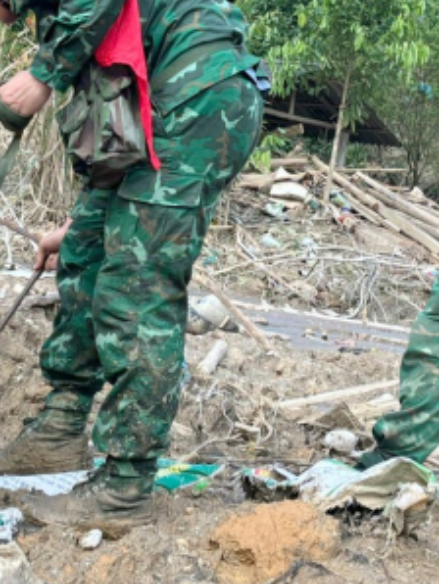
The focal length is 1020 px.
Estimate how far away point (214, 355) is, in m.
6.484
